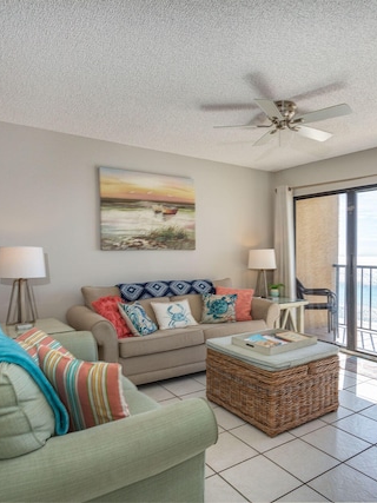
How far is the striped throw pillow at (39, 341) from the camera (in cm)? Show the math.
Endpoints: (14, 338), (73, 356)
Real span ≈ 31.2 cm
Span in pixels = √((73 − 14)² + (356 − 338)²) = 62 px
Focal length ≈ 350 px
Depth = focal length × real span / span in pixels = 350 × 31.2 / 62 = 176.1 cm
